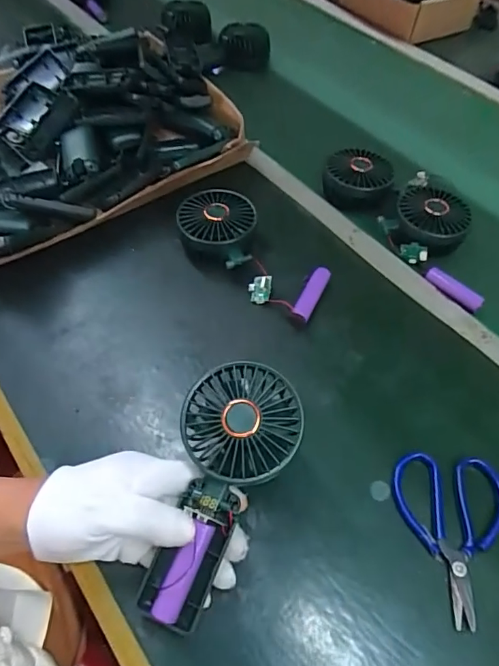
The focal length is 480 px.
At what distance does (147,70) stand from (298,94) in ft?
0.84

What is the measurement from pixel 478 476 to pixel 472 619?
0.11 meters

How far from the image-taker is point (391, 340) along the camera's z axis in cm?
47.8

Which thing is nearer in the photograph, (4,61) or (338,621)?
(338,621)

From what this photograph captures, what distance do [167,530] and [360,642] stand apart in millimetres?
160

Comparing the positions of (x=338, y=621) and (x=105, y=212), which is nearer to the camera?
(x=338, y=621)

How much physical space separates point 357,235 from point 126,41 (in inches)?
17.80

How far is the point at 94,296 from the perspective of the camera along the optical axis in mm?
520

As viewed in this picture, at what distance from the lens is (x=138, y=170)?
0.60 meters

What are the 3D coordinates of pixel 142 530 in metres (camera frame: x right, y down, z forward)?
(-0.072, 0.132, 0.318)

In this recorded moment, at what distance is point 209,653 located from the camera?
325 millimetres

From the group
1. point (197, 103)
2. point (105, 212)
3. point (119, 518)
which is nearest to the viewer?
point (119, 518)

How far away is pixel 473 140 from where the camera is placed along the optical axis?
0.83 meters

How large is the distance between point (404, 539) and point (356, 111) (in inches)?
34.83

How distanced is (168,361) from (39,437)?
132 mm

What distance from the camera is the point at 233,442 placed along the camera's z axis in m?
0.34

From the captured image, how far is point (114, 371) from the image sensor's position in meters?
0.46

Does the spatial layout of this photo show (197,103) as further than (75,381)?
Yes

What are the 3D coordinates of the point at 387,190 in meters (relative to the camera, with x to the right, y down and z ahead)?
(0.169, -0.174, 0.585)

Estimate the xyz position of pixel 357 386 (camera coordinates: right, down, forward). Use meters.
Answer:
(0.102, 0.051, 0.446)

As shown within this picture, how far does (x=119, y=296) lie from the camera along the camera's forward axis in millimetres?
519

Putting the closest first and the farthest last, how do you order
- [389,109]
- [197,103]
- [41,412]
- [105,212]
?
[41,412]
[105,212]
[197,103]
[389,109]

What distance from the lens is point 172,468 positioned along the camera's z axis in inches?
13.79
